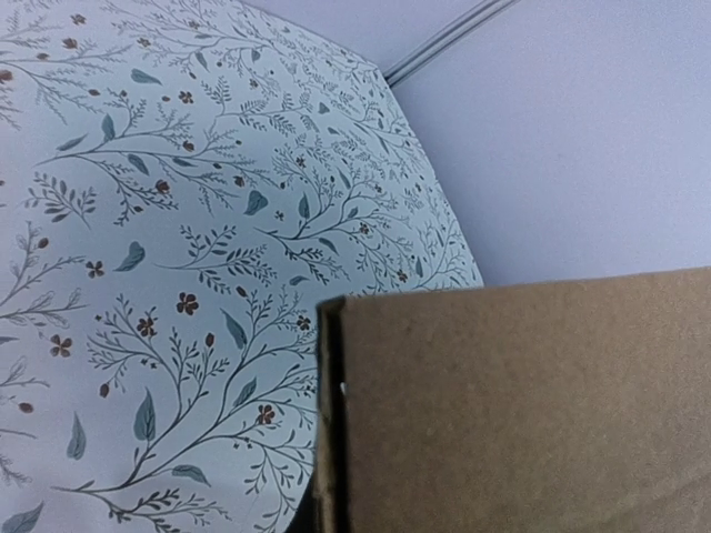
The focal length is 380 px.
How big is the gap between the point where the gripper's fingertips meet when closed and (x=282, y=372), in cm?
19.7

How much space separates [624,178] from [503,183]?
0.771ft

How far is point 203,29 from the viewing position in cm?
36.7

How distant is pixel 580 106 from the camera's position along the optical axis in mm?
570

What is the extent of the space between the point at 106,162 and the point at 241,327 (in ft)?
0.53

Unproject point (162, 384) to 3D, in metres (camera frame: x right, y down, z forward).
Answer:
(-0.118, 0.077, 0.207)

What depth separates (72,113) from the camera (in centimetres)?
21.8

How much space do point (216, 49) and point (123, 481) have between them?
42.3cm

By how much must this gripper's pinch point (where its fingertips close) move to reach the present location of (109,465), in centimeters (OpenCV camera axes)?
(-13.6, 6.2, 6.8)

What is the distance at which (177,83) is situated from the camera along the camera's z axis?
1.013 feet

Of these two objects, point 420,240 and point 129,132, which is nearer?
point 129,132

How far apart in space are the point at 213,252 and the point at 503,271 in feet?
1.88

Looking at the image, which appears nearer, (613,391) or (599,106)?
(613,391)

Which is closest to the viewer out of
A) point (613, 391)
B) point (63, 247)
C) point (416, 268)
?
point (613, 391)

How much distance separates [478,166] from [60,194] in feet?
2.26

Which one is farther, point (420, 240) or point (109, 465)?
point (420, 240)

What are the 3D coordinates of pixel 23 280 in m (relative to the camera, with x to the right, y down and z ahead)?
(-0.191, 0.011, 0.163)

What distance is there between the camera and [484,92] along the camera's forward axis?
26.78 inches

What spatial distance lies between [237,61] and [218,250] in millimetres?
254

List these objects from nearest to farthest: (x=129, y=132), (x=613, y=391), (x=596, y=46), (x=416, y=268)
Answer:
1. (x=613, y=391)
2. (x=129, y=132)
3. (x=416, y=268)
4. (x=596, y=46)

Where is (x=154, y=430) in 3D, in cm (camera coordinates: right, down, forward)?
(-11.8, 10.2, 19.1)

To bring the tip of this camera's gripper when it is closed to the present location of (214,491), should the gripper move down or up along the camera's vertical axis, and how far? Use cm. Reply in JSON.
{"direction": "down", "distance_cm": 9.4}

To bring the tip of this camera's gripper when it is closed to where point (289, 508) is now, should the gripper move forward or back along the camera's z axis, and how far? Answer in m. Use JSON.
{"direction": "back", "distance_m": 0.031}

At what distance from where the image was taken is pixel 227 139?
1.092ft

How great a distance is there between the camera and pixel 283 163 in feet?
1.25

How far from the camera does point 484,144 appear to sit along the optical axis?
27.30 inches

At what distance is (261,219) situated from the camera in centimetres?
32.7
